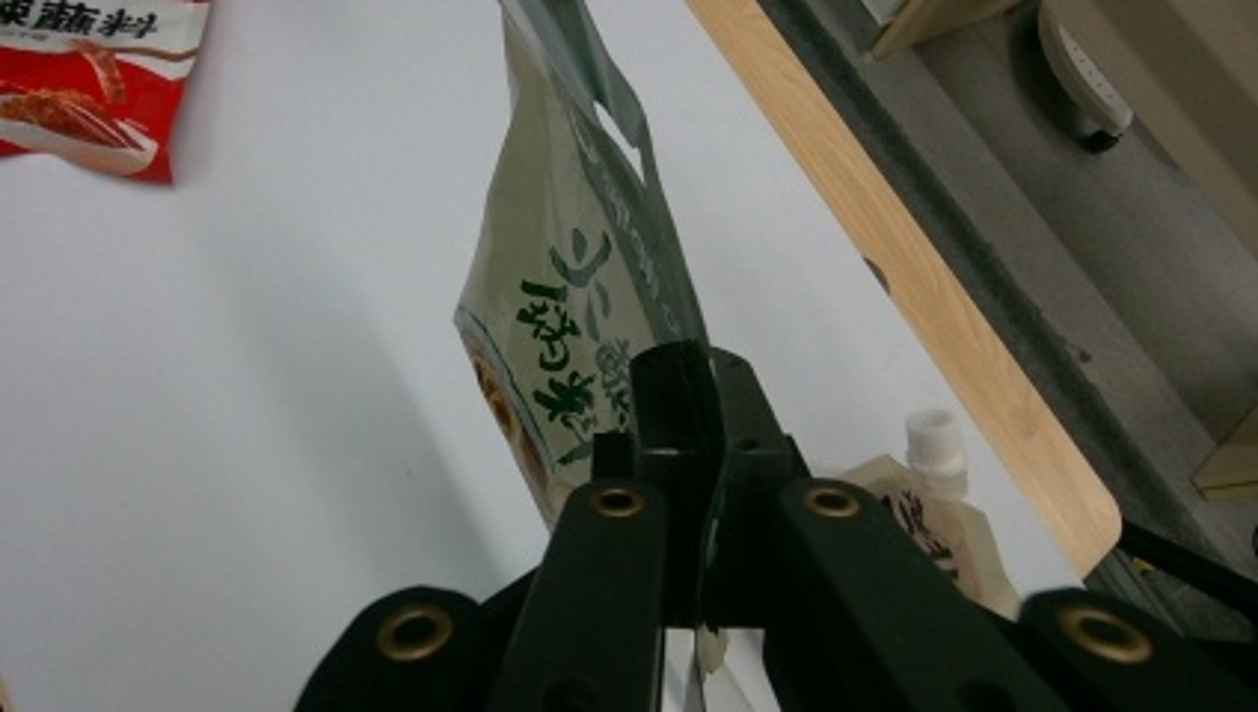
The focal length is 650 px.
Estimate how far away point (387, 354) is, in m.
0.333
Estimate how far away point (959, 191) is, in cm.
142.2
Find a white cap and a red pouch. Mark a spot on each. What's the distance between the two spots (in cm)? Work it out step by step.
White cap: at (942, 482), depth: about 21.7 cm
Red pouch: at (99, 54), depth: about 32.7 cm
Gap across the image: about 42.5 cm
Depth gap = 32.7 - 21.7 = 11.0 cm
Straight-line distance = sqrt(gap across the image^2 + depth gap^2) = sqrt(42.5^2 + 11.0^2) = 43.9 cm
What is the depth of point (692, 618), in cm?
8.2
